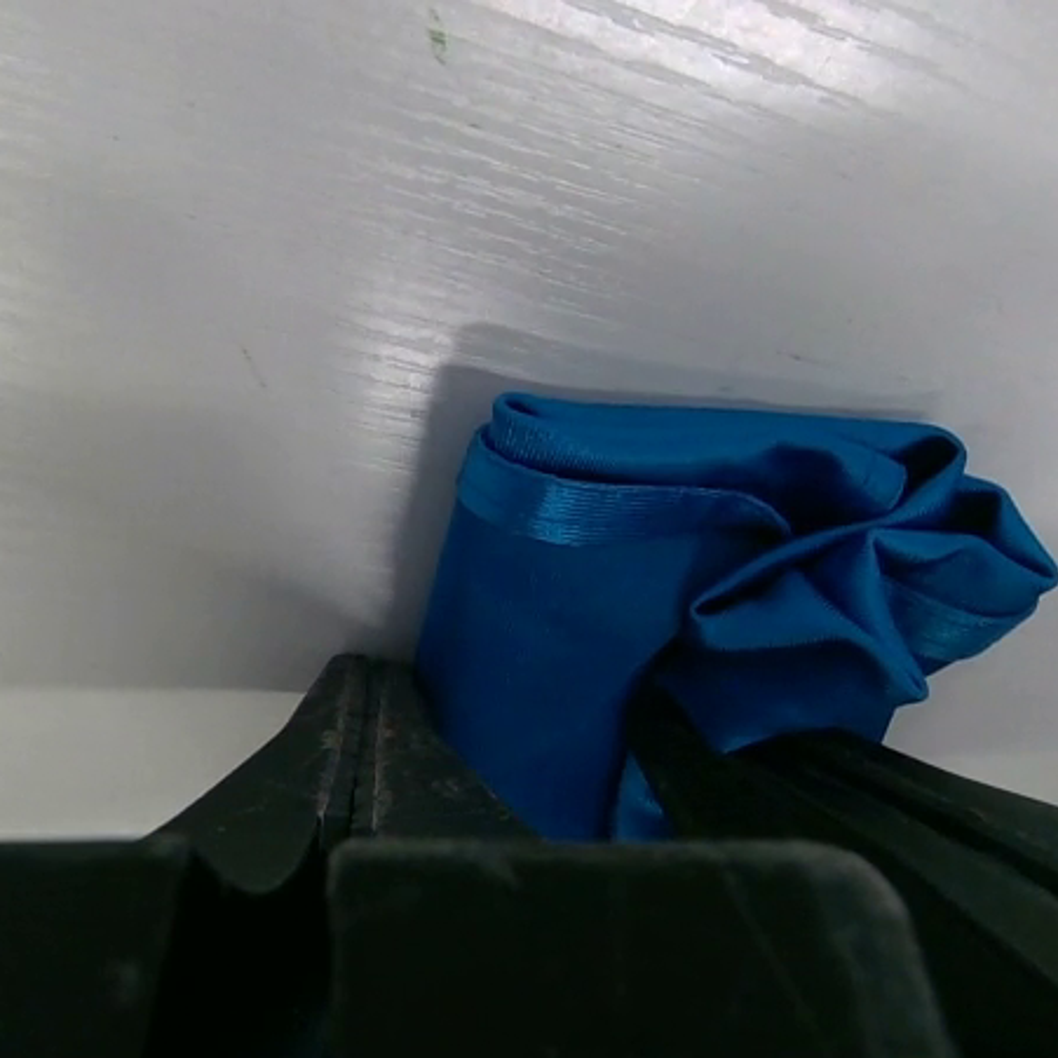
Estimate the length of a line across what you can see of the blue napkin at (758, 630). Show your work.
Actual size ≈ 8.6 cm
Edges: (431, 608), (985, 646)
Size in pixels = √((985 − 431)² + (646 − 608)²) = 555 px
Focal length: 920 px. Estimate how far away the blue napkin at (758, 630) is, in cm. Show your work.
Distance = focal length × actual size ÷ size in pixels = 920 × 8.6 ÷ 555 = 14.3 cm
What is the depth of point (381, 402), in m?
0.124
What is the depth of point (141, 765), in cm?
15.5
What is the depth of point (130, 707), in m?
0.146
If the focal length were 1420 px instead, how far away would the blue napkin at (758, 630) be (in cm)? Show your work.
Distance = focal length × actual size ÷ size in pixels = 1420 × 8.6 ÷ 555 = 22.0 cm
